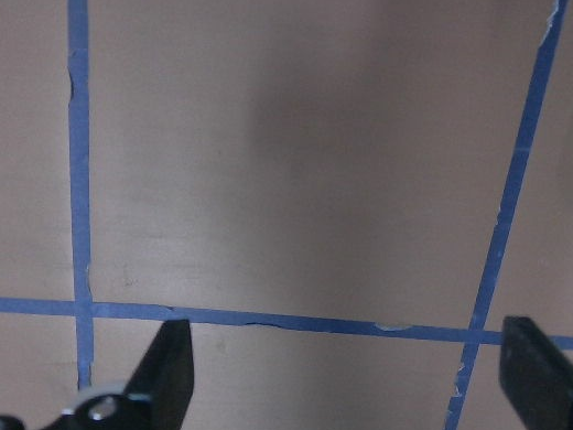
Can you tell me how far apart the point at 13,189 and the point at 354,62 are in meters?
0.19

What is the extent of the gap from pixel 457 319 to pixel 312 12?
196mm

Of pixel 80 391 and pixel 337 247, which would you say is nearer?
pixel 337 247

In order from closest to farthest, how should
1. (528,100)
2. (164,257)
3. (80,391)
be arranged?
(528,100) → (164,257) → (80,391)

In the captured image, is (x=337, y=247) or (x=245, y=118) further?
(x=337, y=247)

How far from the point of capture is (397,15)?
0.831 ft

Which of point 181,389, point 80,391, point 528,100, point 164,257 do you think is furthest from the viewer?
point 80,391

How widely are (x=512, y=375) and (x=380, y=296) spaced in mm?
171

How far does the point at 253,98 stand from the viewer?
26.6 centimetres

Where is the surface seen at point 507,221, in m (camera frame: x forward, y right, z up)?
(0.290, 0.126, -0.003)

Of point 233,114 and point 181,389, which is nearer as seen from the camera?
point 181,389

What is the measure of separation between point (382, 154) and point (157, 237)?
0.13 meters

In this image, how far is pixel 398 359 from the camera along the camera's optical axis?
32.0cm

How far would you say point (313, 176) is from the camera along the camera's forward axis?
280mm

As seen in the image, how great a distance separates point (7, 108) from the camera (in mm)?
266

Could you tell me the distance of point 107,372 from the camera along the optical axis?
1.046 ft

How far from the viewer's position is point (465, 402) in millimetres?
332

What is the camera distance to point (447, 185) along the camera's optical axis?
0.927ft

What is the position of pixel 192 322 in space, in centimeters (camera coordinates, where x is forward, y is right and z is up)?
(30.9, -5.6, -6.3)

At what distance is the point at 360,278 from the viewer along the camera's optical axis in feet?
0.99

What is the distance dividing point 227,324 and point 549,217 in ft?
0.65

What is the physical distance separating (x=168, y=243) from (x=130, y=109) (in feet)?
0.25

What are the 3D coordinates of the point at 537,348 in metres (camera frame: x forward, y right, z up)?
(0.121, 0.060, -0.032)
